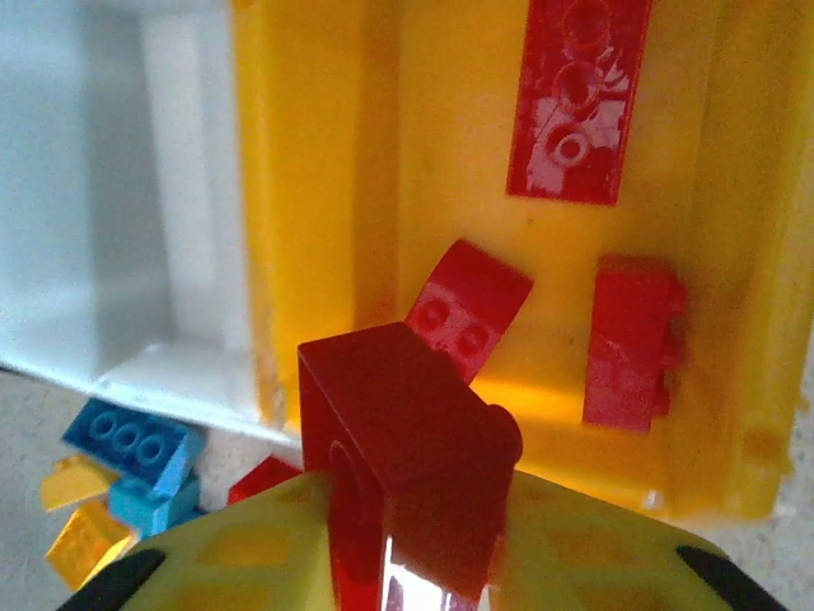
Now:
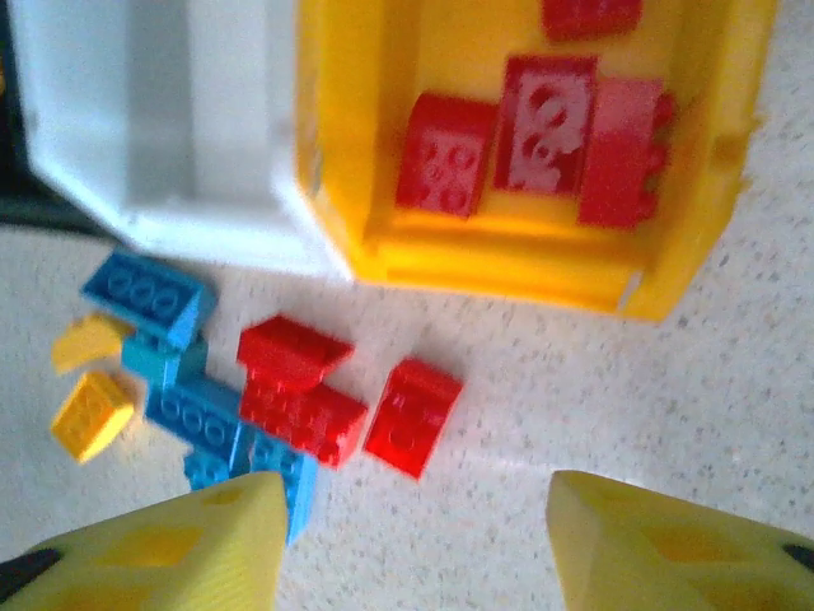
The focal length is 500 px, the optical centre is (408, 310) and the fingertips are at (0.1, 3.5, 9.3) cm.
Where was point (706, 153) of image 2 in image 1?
[736, 436]
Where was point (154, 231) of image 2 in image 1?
[130, 391]
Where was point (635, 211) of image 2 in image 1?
[650, 412]
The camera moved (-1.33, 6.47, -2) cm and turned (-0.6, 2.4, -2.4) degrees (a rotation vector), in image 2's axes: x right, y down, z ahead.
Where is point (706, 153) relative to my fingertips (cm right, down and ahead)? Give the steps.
In image 1: (736, 436)
Lens distortion: small
With the camera's turn undone = (736, 436) rotated by (0.6, -2.4, 2.4) degrees = (701, 440)
Shift in y = 440 - 153 = 287 px
Pixels from centre = 440 - 310 = 130 px
Depth = (focal length * move down - pixels from centre * move ahead) / shift = (500 * 6.47 - 130 * (-2)) / 287 = (3235 - (-260)) / 287 = 3495 / 287 = 12.2 cm
Right of the camera = (x - centre x) * depth / focal length = (706 - 408) * 12.2 / 500 = 7.3 cm
Down from the camera = (y - centre y) * depth / focal length = (153 - 310) * 12.2 / 500 = -3.8 cm
From the fingertips = (right, down, depth) - fingertips = (7.3, -3.8, 12.2) - (0.1, 3.5, 9.3) = (7.2, -7.3, 2.9) cm
Would the fingertips close on that exact spot? no
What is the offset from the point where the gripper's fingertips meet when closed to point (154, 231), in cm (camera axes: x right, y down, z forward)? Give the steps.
In image 1: (130, 391)
Lens distortion: small
With the camera's turn undone = (130, 391) rotated by (0.6, -2.4, 2.4) degrees = (99, 375)
Shift in y = 375 - 231 = 144 px
Pixels from centre = 375 - 310 = 65 px
Depth = (focal length * move down - pixels from centre * move ahead) / shift = (500 * 6.47 - 65 * (-2)) / 144 = (3235 - (-130)) / 144 = 3365 / 144 = 23.4 cm
Right of the camera ≈ -12.0 cm
Down from the camera ≈ -3.8 cm
From the fingertips = (right, down, depth) - fingertips = (-12.0, -3.8, 23.4) - (0.1, 3.5, 9.3) = (-12.1, -7.3, 14.1) cm
Would the fingertips close on that exact spot? no
